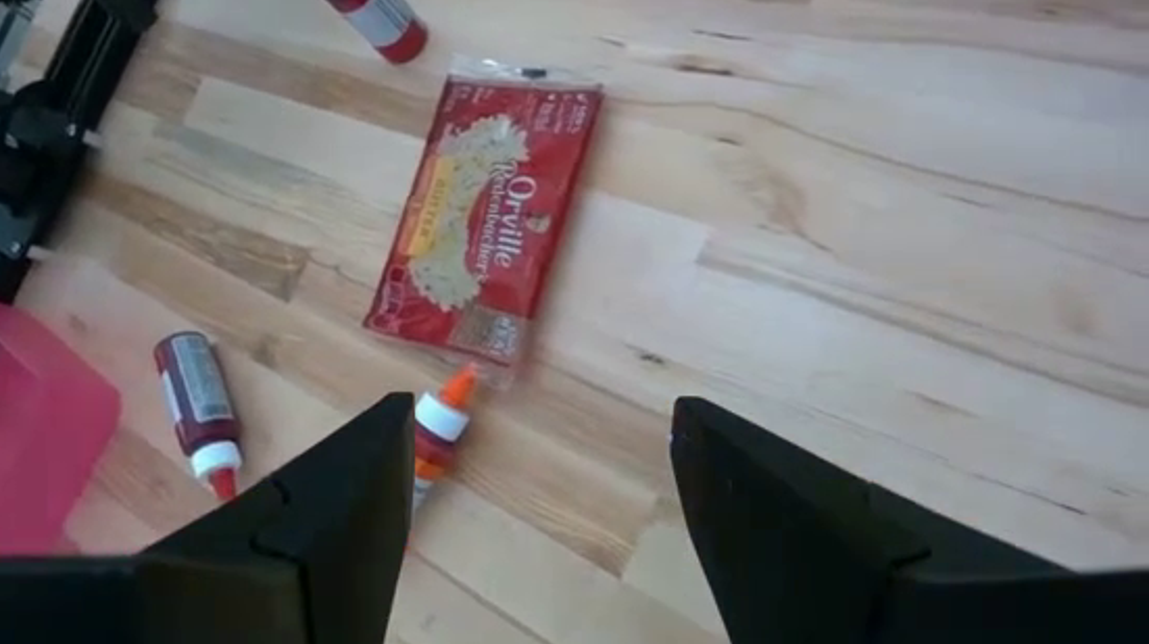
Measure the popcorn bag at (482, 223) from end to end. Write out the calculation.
True size: about 17.2 cm
Edge pixels: (441, 347), (535, 69)
Apparent size = sqrt((535 - 441)^2 + (347 - 69)^2) = 293 px
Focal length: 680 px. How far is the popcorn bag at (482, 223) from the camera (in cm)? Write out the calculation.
Depth = focal length * true size / apparent size = 680 * 17.2 / 293 = 39.9 cm
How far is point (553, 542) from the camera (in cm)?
33.7
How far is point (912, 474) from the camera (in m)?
0.280
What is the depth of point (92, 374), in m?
0.503
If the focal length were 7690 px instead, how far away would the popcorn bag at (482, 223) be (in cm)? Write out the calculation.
Depth = focal length * true size / apparent size = 7690 * 17.2 / 293 = 451.4 cm
